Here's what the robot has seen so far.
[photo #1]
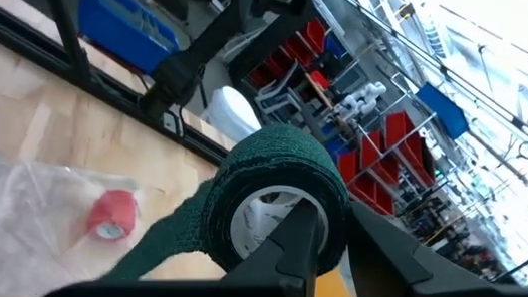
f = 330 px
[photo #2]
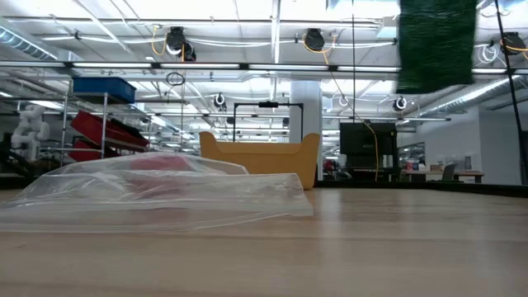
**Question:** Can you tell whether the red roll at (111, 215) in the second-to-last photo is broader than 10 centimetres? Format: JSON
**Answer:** {"result": false}

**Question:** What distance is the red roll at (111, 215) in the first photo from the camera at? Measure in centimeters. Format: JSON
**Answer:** {"result_cm": 41.1}

